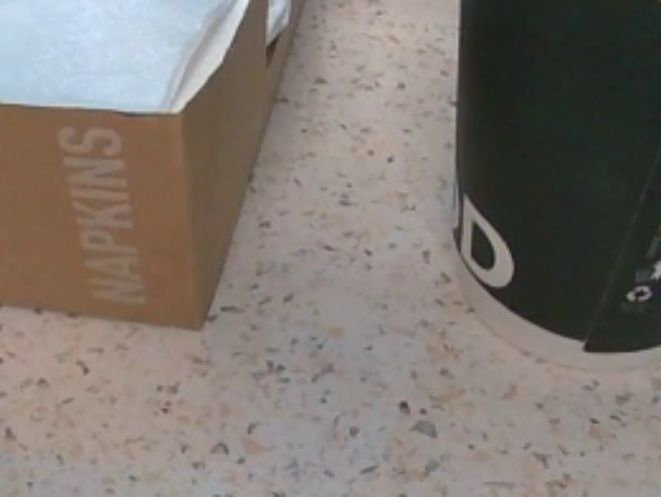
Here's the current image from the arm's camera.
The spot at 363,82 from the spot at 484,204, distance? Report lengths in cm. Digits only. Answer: 10.2
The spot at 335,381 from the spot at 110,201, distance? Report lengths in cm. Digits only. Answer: 6.1
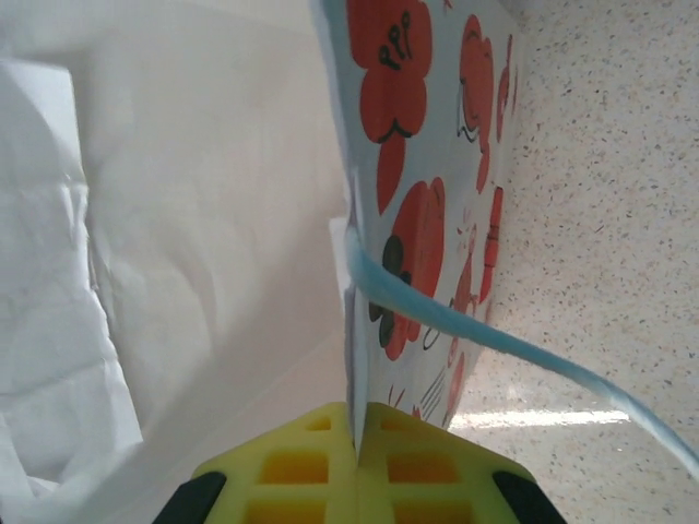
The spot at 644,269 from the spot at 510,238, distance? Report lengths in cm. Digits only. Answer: 8.7
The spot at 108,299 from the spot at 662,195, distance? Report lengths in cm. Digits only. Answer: 42.6
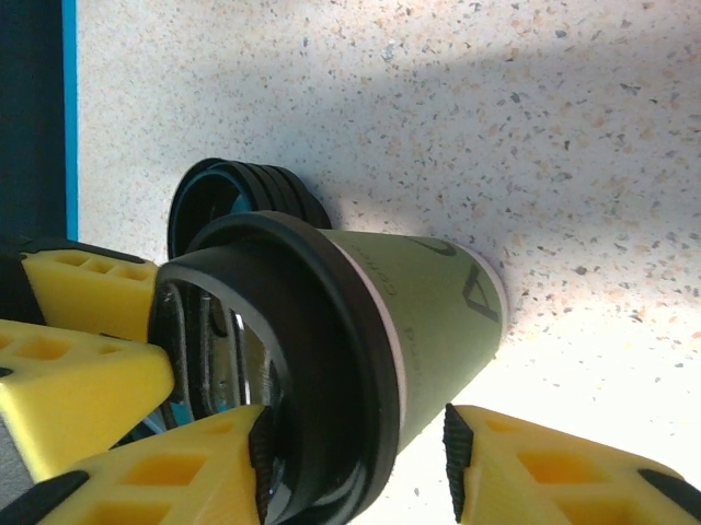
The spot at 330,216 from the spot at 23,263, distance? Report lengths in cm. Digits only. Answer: 14.5
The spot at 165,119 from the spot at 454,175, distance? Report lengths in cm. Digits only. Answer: 28.0
